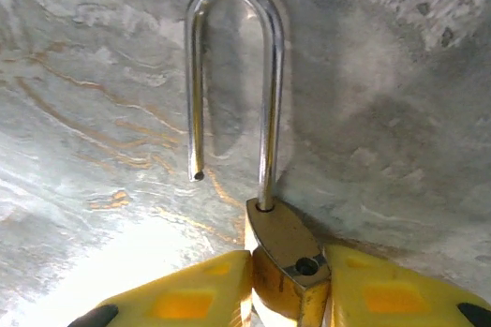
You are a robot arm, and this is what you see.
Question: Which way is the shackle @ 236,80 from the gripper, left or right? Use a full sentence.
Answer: The shackle @ 236,80 is positioned to the gripper's left.

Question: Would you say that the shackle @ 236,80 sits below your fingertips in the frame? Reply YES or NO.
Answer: NO.

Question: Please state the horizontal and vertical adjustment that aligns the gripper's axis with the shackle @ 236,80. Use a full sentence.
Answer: To center the shackle @ 236,80 on the tool axis, the gripper moves 1.2 cm to the left and 4.5 cm up.

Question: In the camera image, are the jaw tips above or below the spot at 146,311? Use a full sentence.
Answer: The jaw tips appear above the spot at 146,311 in the camera image.

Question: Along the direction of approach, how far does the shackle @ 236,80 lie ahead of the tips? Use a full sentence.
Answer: Only counting the approach direction, the shackle @ 236,80 is forward of the fingertip plane by 1.4 cm.

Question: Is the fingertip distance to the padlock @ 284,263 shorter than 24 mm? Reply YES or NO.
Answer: YES

